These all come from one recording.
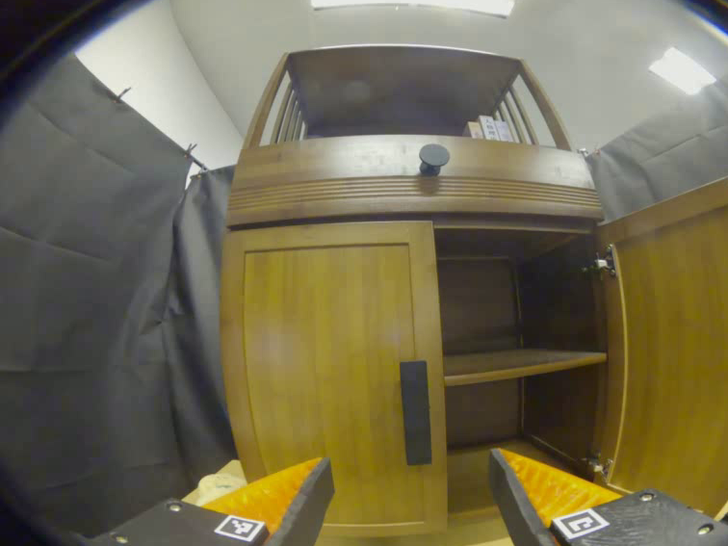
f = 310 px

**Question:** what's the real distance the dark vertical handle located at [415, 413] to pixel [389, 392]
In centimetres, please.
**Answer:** 3.3 centimeters

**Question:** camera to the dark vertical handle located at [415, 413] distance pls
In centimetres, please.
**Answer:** 24.7 centimeters

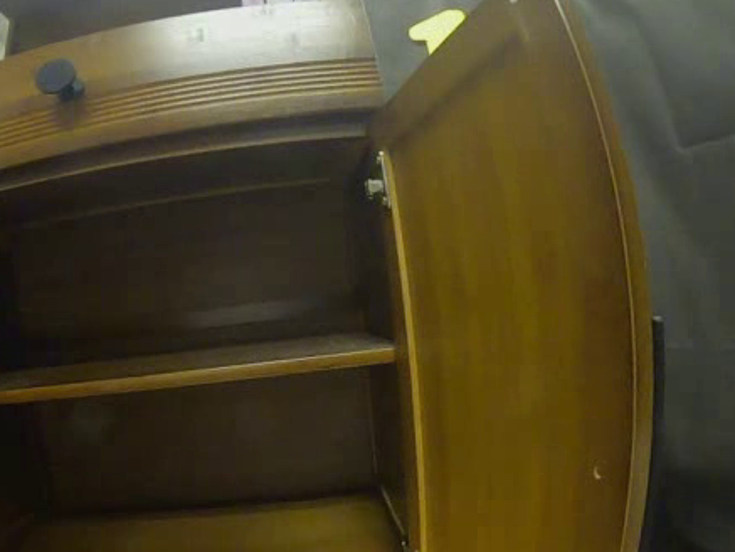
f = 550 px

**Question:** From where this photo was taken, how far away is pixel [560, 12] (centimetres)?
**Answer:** 19.2 centimeters

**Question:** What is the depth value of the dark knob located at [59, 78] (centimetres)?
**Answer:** 37.0 centimeters

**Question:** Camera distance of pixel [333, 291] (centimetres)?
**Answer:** 75.9 centimeters

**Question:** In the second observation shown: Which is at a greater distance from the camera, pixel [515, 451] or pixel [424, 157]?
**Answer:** pixel [424, 157]

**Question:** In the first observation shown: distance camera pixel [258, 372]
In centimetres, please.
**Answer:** 26.2 centimeters

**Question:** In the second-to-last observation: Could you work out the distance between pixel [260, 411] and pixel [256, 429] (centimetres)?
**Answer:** 2.2 centimeters

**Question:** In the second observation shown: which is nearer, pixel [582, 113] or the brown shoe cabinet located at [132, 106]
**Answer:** pixel [582, 113]

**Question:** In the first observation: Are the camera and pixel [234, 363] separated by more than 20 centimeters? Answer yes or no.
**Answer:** yes

